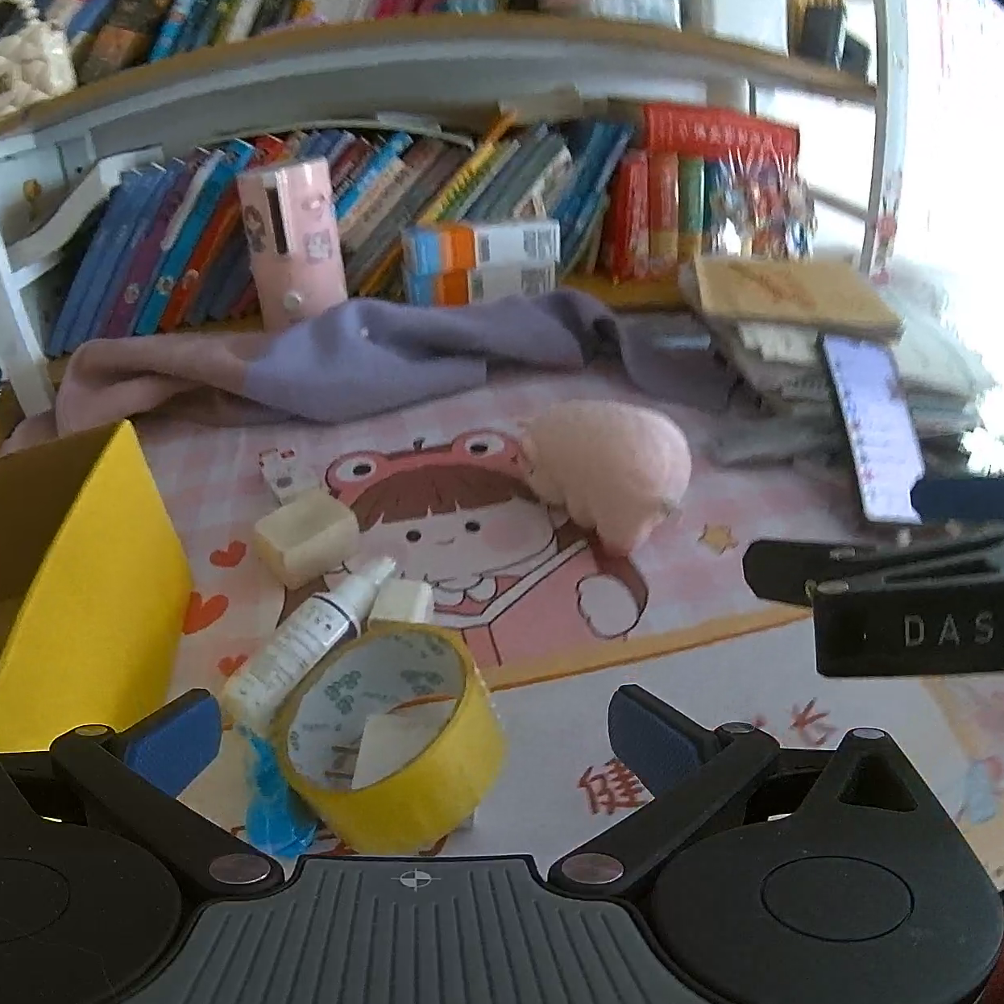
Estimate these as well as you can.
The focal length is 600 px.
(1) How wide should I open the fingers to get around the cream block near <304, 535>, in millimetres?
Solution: 58 mm
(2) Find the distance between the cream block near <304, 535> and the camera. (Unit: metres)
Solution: 0.334 m
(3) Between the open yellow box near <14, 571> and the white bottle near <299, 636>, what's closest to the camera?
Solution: The white bottle
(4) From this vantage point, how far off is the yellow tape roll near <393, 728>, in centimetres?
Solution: 25.3 cm
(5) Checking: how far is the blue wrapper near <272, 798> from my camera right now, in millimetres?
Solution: 212 mm
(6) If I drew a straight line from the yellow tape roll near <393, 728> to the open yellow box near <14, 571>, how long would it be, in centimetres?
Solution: 26.2 cm
